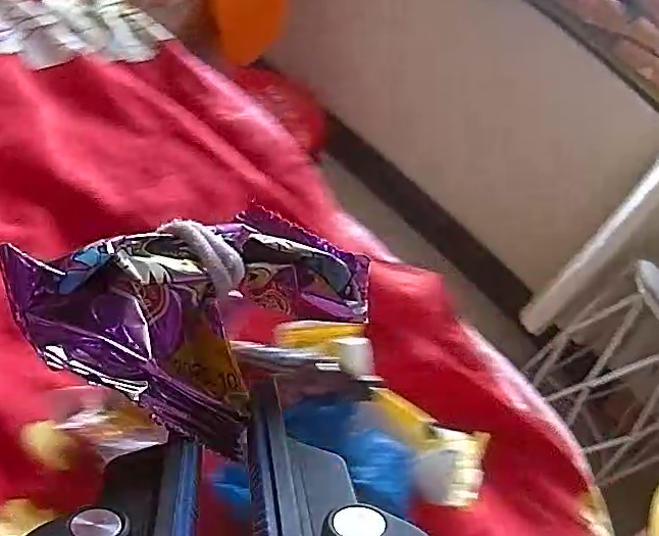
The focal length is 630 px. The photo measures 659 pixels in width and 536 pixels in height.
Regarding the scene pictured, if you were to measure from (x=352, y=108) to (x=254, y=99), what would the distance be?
32.0 centimetres

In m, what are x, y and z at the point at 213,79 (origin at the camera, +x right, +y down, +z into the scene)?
(-0.075, -0.126, 0.401)

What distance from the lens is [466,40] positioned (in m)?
1.420

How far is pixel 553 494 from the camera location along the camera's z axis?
0.307m

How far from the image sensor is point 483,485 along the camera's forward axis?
29.5 centimetres

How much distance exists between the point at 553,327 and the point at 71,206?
1.337 m

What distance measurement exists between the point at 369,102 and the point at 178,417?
5.114 ft

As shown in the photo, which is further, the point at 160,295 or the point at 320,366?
the point at 320,366

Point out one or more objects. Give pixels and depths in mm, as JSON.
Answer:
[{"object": "purple foil wrapper", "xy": [155, 321], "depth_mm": 105}]

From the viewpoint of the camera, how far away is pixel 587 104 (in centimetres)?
134.3

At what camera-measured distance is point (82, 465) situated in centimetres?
17.8

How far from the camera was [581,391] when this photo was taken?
1.132 metres

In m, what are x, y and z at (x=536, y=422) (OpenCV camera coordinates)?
(0.115, 0.083, 0.325)

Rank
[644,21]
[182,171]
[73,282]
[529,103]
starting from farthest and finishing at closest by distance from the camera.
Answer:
[529,103], [644,21], [182,171], [73,282]

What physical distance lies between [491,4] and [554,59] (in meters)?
0.196

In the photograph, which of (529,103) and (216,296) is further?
(529,103)

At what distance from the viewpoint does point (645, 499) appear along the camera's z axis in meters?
1.353

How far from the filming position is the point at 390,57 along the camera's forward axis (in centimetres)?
152.3
